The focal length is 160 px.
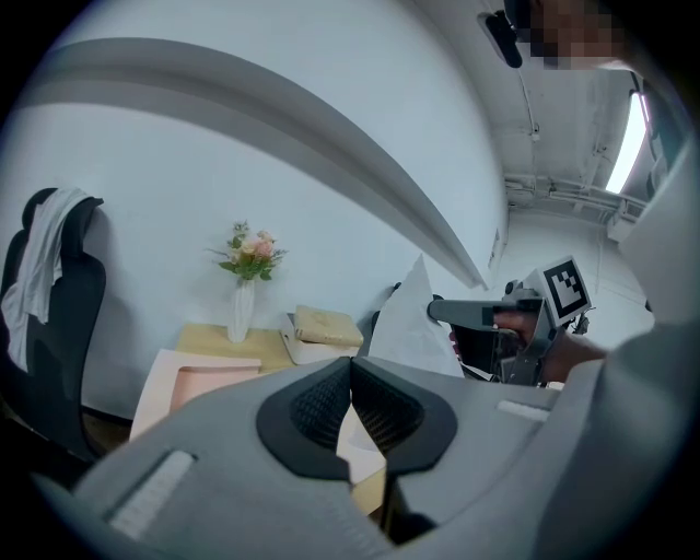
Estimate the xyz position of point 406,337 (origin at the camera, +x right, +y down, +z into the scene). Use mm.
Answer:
(67, 72, 189)

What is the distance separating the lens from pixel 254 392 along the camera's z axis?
0.191 feet

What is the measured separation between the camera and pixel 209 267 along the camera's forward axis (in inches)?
17.17

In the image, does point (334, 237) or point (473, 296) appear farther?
point (473, 296)

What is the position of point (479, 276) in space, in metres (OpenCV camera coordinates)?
(1.651, -0.027, 1.818)

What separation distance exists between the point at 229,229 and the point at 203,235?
83 millimetres

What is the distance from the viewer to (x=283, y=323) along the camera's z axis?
61.6 centimetres

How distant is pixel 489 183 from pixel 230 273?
7.556ft

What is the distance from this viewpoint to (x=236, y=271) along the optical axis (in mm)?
389

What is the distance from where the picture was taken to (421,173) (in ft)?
2.077

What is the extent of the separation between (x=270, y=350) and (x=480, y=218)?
187.6 centimetres

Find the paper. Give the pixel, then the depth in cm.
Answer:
(407,324), 19.4 cm

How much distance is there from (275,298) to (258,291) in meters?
0.068

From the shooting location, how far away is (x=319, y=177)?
560mm

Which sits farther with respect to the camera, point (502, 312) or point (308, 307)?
point (308, 307)

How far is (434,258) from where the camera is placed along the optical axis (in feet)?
3.984

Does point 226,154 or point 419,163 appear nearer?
point 226,154

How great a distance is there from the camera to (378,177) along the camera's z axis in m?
0.688
